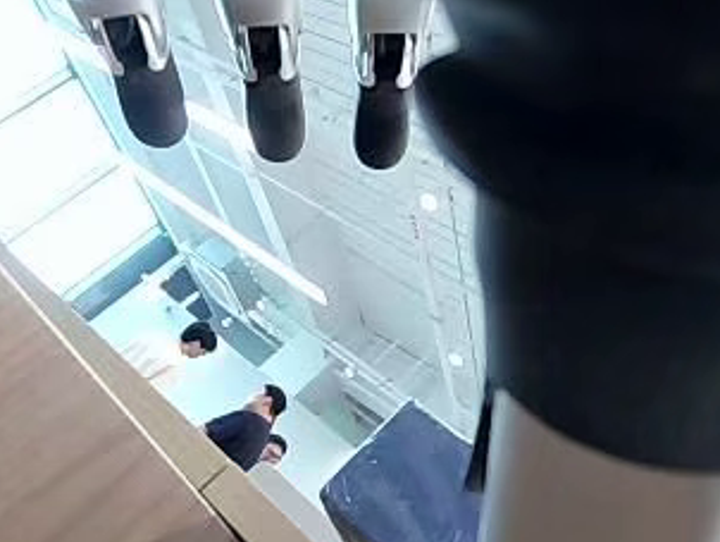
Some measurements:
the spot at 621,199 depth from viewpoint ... 1.9 inches.
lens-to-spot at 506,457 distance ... 2.6 inches.
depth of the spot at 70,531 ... 8.0 inches.
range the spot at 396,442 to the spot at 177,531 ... 3.4 inches.
